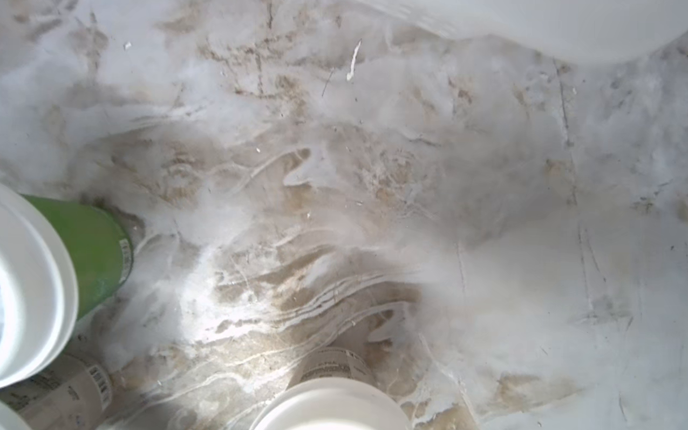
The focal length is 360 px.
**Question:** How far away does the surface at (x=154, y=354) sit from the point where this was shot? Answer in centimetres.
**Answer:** It's 20.1 cm away.

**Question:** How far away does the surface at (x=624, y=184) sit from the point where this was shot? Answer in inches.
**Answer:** Approximately 7.9 in.

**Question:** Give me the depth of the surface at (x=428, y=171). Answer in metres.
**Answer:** The depth is 0.199 m.

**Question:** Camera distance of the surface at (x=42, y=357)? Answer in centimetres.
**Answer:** 13.1 cm or so.

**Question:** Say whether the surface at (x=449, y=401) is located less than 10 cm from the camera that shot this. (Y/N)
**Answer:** N

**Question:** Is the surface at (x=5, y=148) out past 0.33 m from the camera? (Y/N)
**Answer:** N

